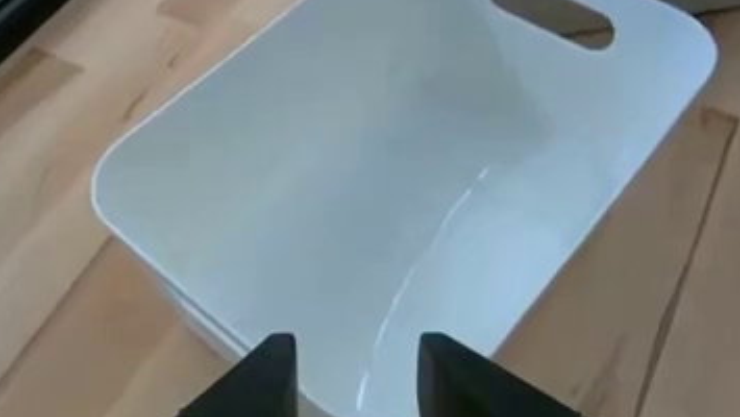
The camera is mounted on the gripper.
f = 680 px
the white bin seen at [415, 217] z-depth = 306 mm
camera-to-point at [672, 194] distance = 317 mm
dist the point at [451, 330] to the point at [144, 13] = 261 mm
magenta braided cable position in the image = magenta braided cable not found
